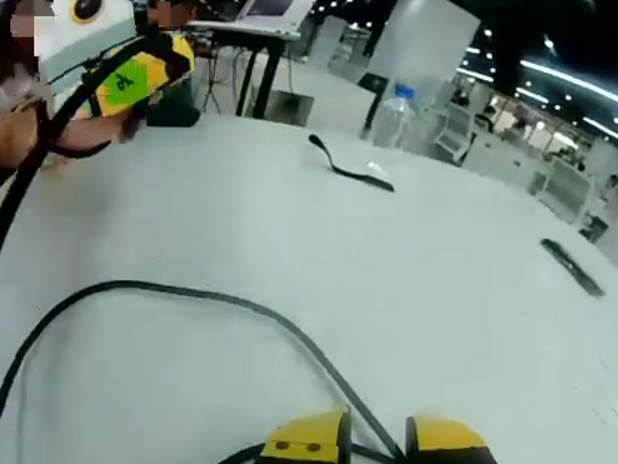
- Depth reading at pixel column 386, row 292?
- ~23.0cm
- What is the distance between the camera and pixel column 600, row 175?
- ~338.7cm
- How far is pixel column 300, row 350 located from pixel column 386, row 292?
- ~9.1cm
